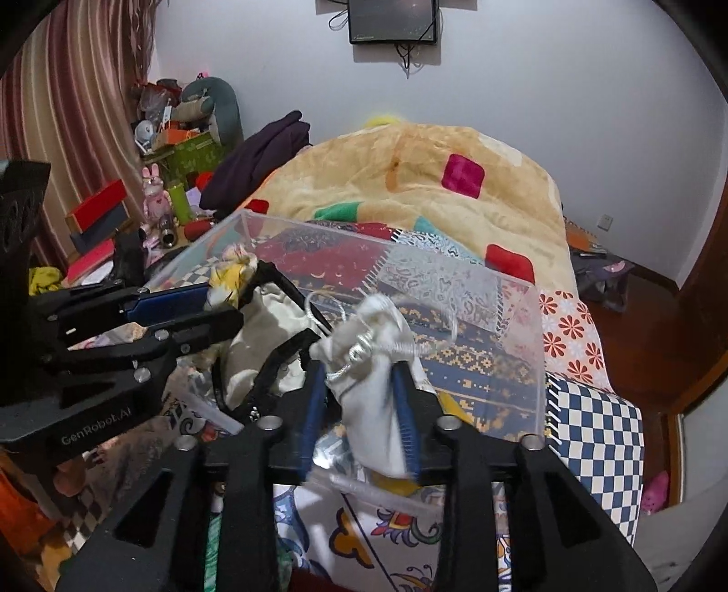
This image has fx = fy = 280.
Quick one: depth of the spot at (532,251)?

42.9 cm.

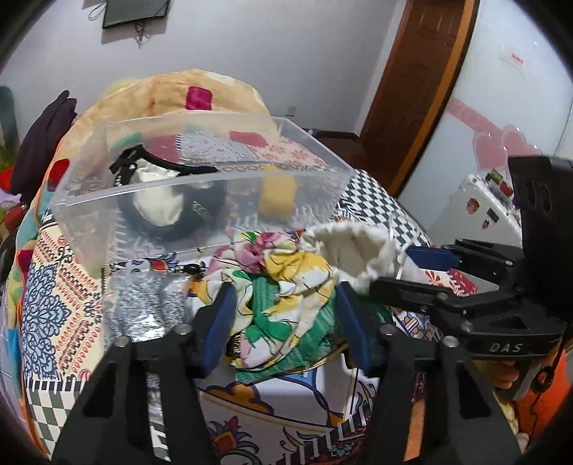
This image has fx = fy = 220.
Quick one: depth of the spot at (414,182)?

115.9 cm.

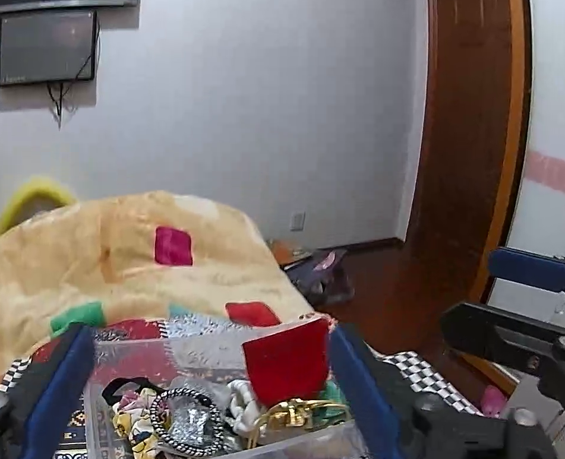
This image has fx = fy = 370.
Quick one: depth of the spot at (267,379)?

27.6 cm.

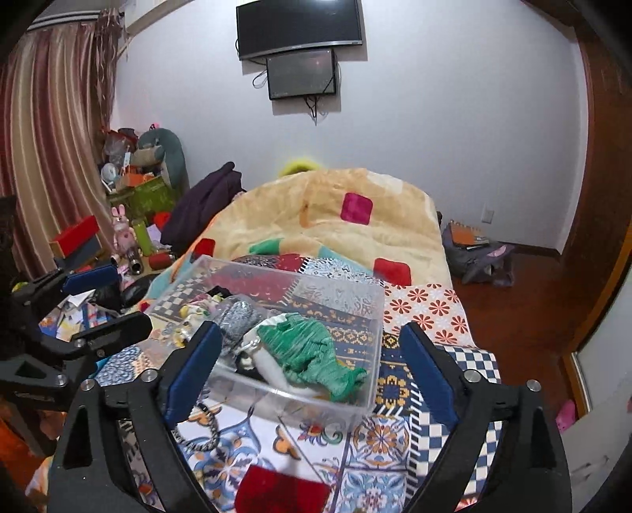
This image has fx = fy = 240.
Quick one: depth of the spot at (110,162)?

139.4 cm.

